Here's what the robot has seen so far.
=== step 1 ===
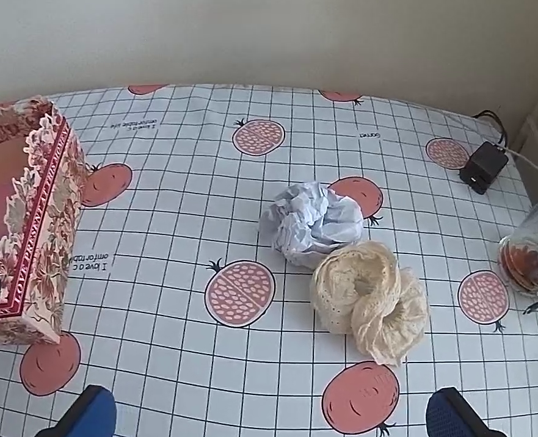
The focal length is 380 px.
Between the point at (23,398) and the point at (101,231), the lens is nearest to the point at (23,398).
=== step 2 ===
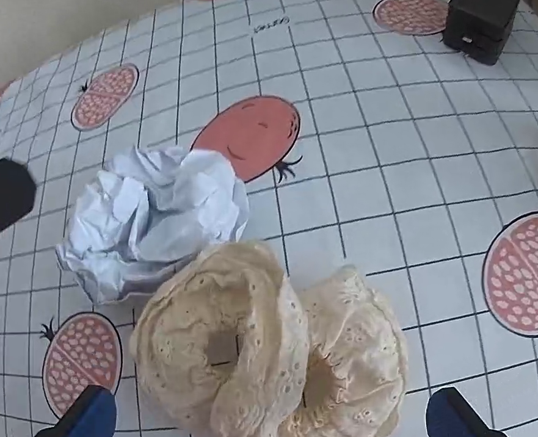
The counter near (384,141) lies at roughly 20.7 cm from the camera.
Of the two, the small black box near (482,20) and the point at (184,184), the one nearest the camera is the point at (184,184).
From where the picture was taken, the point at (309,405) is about 13.2 cm away.
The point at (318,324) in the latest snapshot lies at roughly 13.2 cm from the camera.
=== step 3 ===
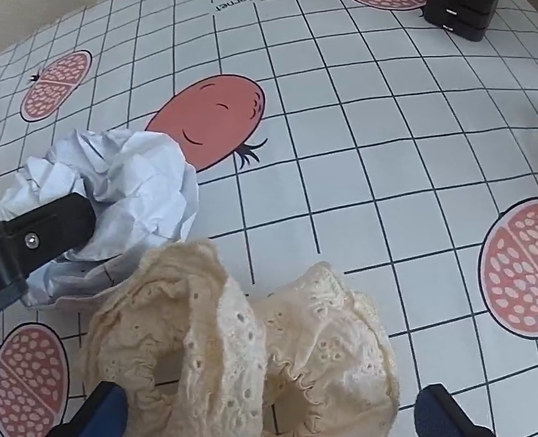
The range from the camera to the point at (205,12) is 24.3 cm.
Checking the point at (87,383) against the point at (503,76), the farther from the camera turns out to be the point at (503,76).
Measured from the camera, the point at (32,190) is 11.8 cm away.
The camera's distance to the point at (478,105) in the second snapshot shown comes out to 20.6 cm.
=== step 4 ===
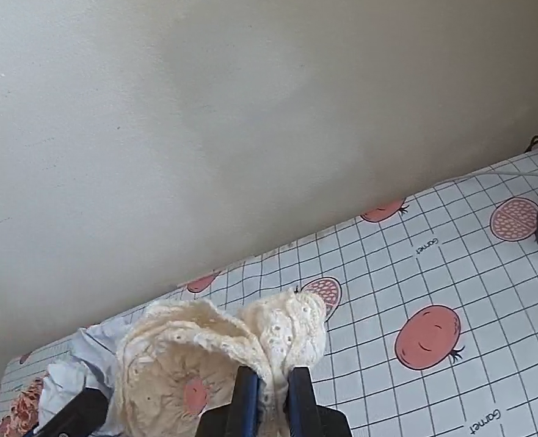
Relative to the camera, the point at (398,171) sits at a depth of 52.6 cm.
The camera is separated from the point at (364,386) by 32.6 cm.
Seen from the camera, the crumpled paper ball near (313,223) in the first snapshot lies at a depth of 32.9 cm.
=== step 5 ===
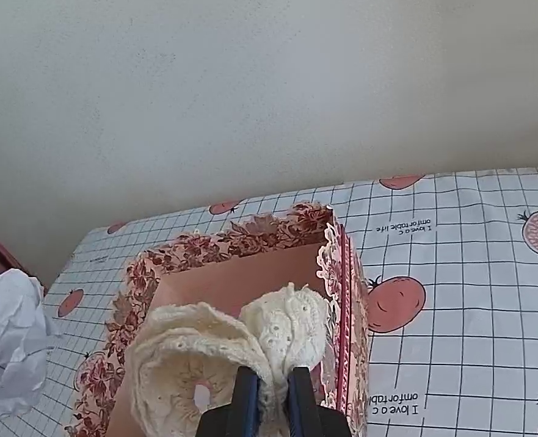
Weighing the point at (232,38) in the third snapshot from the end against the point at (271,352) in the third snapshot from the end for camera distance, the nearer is the point at (271,352) in the third snapshot from the end.
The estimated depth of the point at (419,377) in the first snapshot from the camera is 30.1 cm.
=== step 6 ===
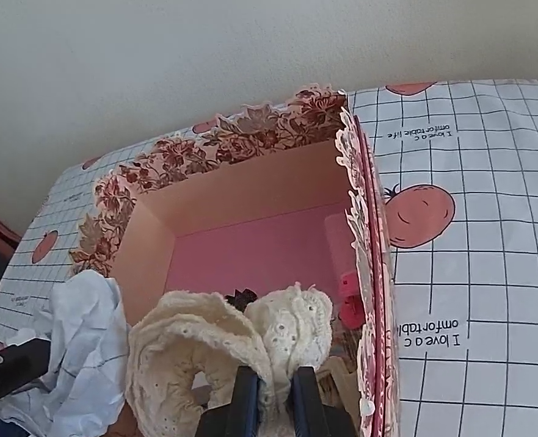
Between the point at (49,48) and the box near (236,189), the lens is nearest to the box near (236,189).
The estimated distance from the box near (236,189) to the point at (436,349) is 22.0 cm.
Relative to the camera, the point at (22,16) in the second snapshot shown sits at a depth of 33.3 cm.
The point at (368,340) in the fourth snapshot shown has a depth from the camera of 36.1 cm.
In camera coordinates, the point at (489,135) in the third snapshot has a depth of 17.0 cm.
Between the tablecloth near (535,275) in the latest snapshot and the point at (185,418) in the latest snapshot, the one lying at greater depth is the tablecloth near (535,275) in the latest snapshot.
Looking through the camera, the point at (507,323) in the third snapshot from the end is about 29.2 cm away.
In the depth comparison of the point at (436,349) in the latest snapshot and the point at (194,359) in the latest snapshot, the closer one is the point at (194,359) in the latest snapshot.
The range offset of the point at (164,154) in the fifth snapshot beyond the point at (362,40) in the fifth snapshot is 25.0 cm.
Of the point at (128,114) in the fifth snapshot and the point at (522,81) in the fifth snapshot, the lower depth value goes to the point at (522,81) in the fifth snapshot.
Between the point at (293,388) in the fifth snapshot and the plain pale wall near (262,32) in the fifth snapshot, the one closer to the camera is the point at (293,388) in the fifth snapshot.
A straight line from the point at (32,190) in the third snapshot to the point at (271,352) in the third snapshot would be 10.2 cm long.
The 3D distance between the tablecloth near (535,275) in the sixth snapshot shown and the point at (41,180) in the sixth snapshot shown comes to 113.1 cm.
